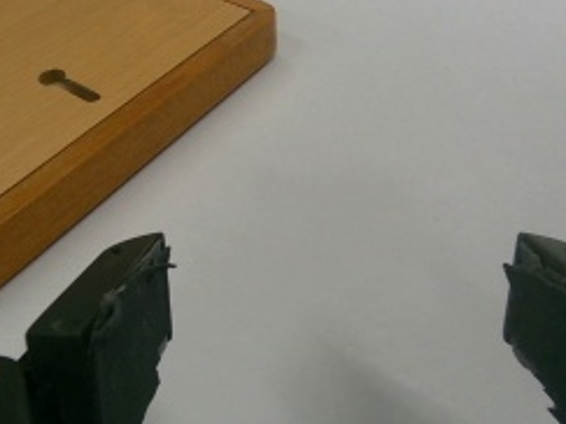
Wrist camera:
Looking at pixel 508,369 and the wooden board at 12,108, the one further back is the wooden board at 12,108.
The scene depth at pixel 243,324 is 14.7 cm.
Seen from the camera, pixel 371,238 lies at a depth of 16.6 cm.
From the lens, pixel 201,224 is about 17.1 cm away.
Comparing how far pixel 303,47 and pixel 369,203 are from the camera, the nearer is pixel 369,203.
